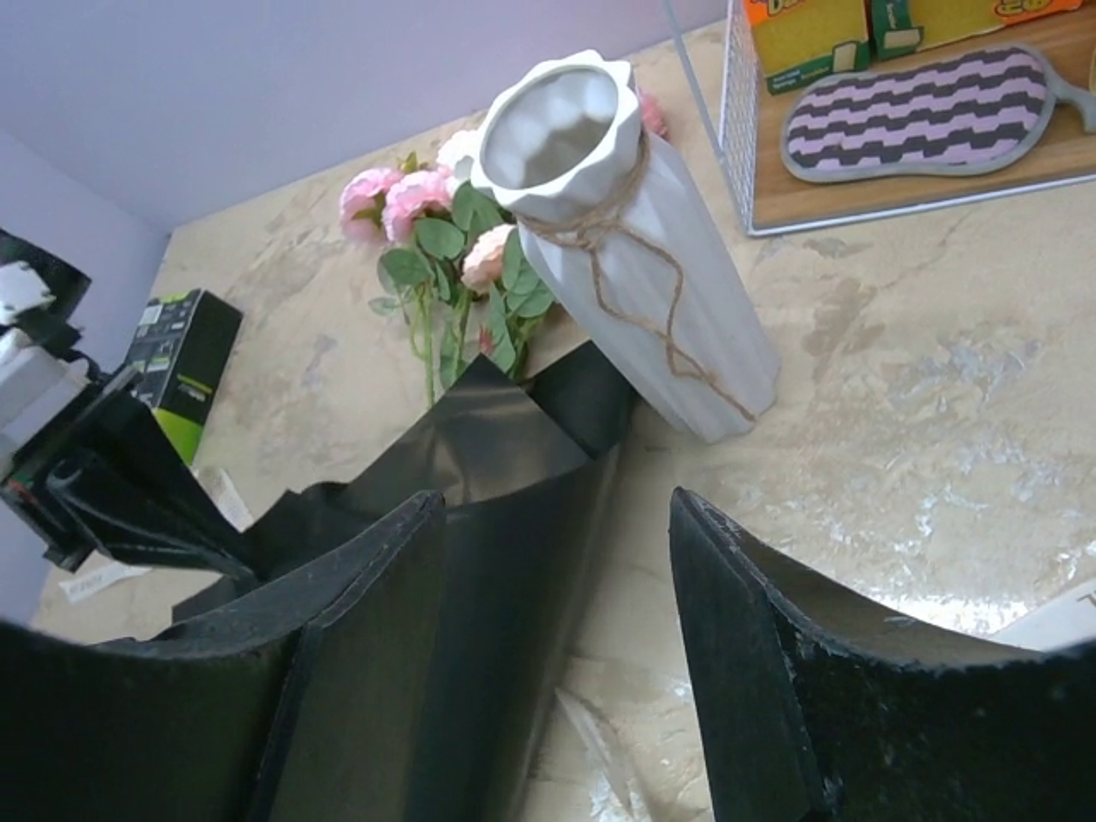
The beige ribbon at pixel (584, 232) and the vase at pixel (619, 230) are 1.3 cm apart.
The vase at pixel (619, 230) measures 7.3 cm across.
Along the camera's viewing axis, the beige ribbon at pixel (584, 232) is 25.7 cm out.
